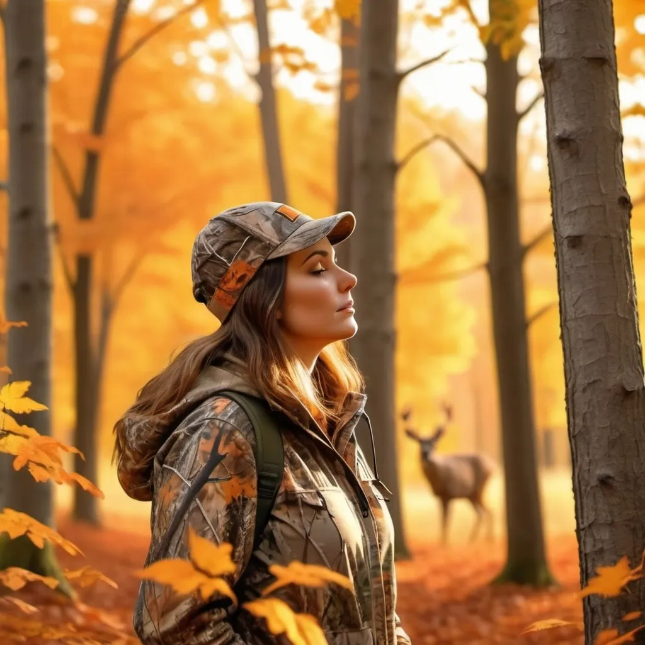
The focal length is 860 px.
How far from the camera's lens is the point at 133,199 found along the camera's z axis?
1415cm

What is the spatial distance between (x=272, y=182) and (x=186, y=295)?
7.41 meters

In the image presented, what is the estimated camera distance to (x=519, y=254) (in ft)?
26.5

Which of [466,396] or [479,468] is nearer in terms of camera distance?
[479,468]

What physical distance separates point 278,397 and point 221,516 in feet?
1.15

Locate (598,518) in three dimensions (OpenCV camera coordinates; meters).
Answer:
(0.75, 0.53, 2.33)

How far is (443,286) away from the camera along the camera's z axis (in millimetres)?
18156

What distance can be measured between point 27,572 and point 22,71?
13.5 feet

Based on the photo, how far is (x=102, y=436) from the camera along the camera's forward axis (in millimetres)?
26000

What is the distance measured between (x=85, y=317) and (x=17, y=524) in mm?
8335

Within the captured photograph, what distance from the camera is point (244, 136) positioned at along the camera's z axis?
15125mm

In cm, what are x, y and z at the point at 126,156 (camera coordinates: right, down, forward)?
(-325, -276, 1430)

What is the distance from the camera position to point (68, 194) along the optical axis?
14.1 meters

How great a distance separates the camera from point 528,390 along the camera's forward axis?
8078mm

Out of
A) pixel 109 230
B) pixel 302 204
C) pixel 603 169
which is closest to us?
pixel 603 169

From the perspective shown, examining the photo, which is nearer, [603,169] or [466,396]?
[603,169]

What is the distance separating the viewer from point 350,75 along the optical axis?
9344 mm

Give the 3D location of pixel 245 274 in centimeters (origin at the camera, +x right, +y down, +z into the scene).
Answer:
(-21, -13, 232)

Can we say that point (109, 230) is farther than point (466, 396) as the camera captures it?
No

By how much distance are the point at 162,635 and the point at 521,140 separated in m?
13.4

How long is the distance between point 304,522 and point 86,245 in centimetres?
902

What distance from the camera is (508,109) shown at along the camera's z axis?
320 inches

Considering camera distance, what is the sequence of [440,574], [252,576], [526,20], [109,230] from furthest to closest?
[109,230]
[440,574]
[526,20]
[252,576]
